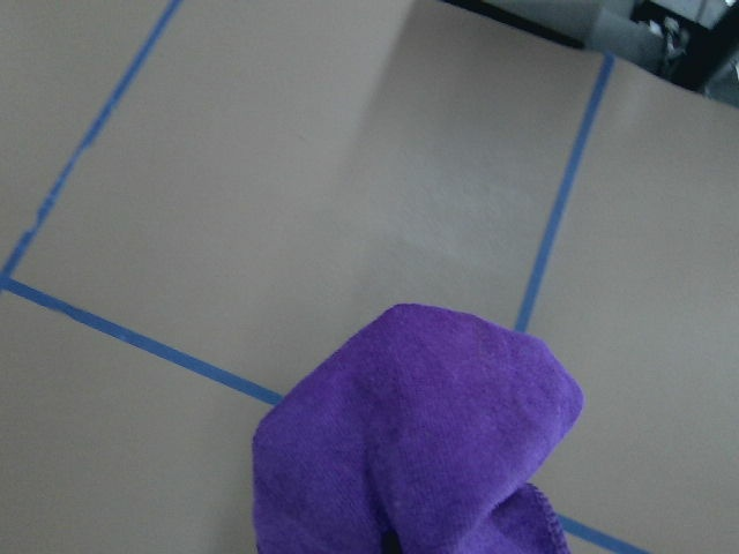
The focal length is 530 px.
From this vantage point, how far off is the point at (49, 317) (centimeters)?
approximately 41.5 cm
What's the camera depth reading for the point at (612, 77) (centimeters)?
approximately 49.2 cm
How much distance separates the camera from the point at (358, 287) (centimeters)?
approximately 43.0 cm
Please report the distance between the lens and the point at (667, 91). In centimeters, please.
approximately 49.0 cm
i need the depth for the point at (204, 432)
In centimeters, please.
approximately 39.6 cm
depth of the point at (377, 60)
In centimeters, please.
approximately 48.9 cm
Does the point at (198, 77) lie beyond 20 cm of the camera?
yes
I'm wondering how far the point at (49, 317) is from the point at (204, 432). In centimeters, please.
approximately 15.3 cm
